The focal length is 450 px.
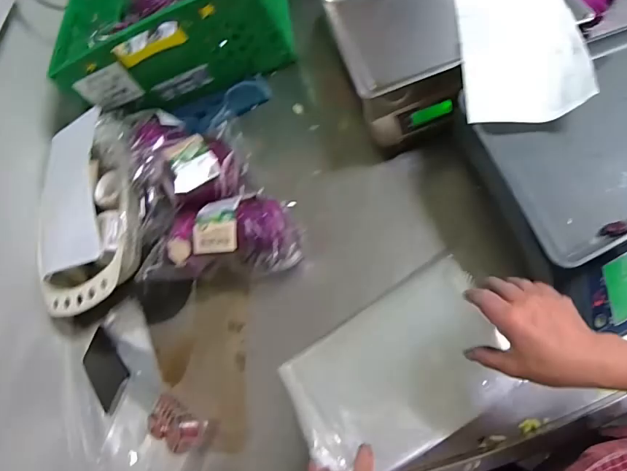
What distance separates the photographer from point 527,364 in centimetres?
31.7

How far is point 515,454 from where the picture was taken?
0.43 meters

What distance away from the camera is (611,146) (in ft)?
1.30

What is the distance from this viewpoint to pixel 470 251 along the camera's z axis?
20.67 inches

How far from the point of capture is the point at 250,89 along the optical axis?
0.71m

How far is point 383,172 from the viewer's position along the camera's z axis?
23.79 inches

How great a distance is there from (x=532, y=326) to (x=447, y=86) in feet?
1.15

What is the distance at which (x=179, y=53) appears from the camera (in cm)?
65.7

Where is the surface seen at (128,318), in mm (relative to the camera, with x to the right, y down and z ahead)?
(-294, 129, 656)

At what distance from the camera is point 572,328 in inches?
12.01

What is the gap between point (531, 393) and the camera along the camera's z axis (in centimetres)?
44.9

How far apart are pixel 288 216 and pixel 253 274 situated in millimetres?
94

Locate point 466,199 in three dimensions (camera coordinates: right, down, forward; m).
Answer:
(0.197, -0.046, 0.557)

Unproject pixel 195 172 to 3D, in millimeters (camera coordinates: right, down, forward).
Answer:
(-159, -80, 583)
